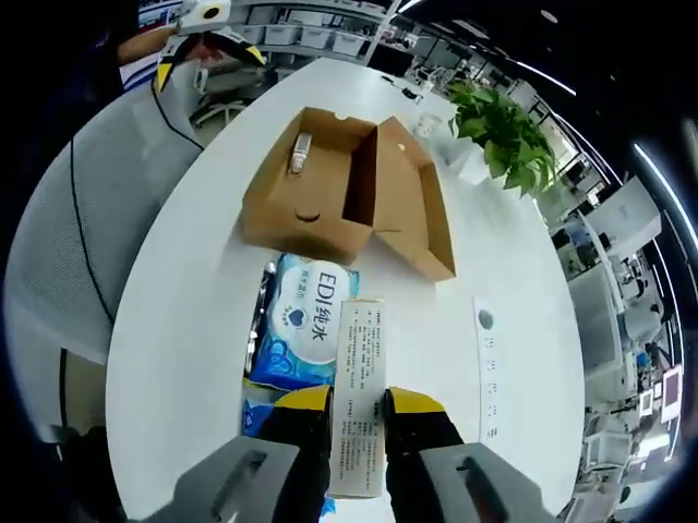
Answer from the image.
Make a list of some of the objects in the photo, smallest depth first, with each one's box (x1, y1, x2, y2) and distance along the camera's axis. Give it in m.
- blue wet wipes pack: [250, 254, 359, 390]; 0.193 m
- white power strip: [473, 297, 504, 443]; 0.336 m
- small white bottle: [290, 133, 312, 174]; 0.372 m
- open brown cardboard box: [241, 108, 456, 281]; 0.379 m
- green potted plant: [450, 84, 555, 195]; 0.406 m
- white paper cup: [416, 113, 443, 138]; 0.586 m

